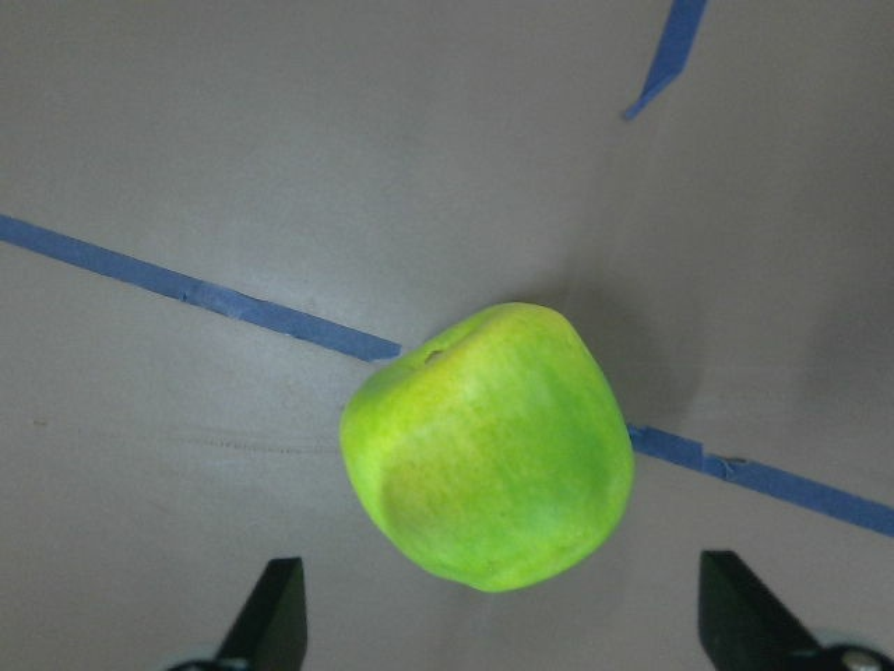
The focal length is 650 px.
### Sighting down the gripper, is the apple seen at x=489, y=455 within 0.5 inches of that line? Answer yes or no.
No.

